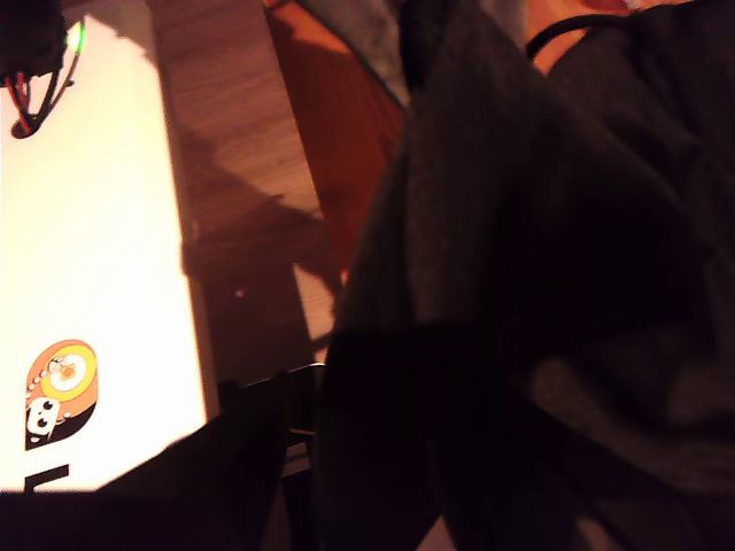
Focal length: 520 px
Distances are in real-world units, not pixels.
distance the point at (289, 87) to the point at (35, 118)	0.159 m.
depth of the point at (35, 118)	0.326 m.
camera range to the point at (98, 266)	0.276 m.
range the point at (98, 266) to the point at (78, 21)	0.201 m.
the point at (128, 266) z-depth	0.273 m.
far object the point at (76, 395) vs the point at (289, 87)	The point at (289, 87).
